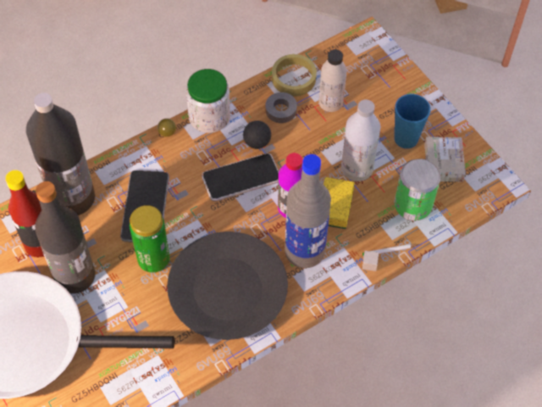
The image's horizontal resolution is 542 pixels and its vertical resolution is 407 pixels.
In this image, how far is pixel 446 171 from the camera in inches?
77.40

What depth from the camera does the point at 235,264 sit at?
74.18 inches

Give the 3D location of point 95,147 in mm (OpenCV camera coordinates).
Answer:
(-506, -160, 2915)

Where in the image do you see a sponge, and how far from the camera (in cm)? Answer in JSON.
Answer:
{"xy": [339, 201], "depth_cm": 192.2}

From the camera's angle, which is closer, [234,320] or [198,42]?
[234,320]

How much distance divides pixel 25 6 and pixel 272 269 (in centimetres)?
170.3

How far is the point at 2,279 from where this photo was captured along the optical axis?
1.83m

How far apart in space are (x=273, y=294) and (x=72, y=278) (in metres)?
0.36

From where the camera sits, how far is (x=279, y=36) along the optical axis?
10.286ft

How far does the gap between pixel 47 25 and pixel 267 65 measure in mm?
699

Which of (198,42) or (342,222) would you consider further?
(198,42)

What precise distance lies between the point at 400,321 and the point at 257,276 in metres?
0.87

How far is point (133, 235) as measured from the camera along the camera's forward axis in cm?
177.2

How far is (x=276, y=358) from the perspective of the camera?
2585 mm

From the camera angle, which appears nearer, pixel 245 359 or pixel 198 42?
pixel 245 359

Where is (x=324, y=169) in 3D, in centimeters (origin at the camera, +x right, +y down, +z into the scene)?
(10.6, -6.8, 200.0)

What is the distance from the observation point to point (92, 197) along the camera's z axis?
1.94 meters

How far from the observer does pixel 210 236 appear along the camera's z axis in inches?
74.50
